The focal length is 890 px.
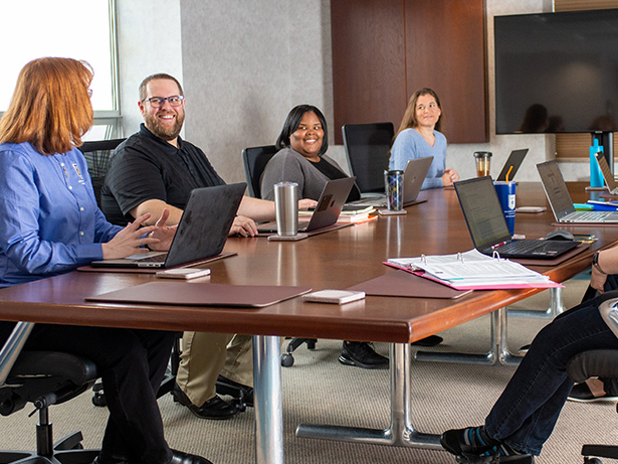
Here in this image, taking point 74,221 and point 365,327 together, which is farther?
point 74,221

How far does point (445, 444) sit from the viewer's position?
2.68m

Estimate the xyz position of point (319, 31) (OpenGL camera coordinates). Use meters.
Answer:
(0.08, 1.54, -6.88)

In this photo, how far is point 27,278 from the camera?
2.54 meters

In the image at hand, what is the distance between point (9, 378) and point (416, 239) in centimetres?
123

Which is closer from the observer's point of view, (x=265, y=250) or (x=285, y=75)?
(x=265, y=250)

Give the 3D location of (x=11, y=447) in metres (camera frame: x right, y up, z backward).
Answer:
(-1.00, -0.73, -3.11)

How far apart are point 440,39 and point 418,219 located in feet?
11.3

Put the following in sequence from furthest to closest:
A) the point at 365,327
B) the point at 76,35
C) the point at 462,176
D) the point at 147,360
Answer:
the point at 462,176
the point at 76,35
the point at 147,360
the point at 365,327

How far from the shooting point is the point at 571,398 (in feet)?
11.2

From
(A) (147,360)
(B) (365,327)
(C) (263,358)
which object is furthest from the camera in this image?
(A) (147,360)

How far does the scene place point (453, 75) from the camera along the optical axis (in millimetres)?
6440

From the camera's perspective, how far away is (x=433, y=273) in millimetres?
2032

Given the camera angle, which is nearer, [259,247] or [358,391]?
[259,247]

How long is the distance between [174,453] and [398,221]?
118 cm

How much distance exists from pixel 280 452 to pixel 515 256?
2.59 feet

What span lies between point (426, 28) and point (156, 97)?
135 inches

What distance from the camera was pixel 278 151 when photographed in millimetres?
4387

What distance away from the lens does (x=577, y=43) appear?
19.5 ft

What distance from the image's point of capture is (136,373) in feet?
8.01

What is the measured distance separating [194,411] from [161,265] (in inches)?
47.1

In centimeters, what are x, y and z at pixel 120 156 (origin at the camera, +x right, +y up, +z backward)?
(-71, 29, -345)

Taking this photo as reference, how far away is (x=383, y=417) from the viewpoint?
3282 mm
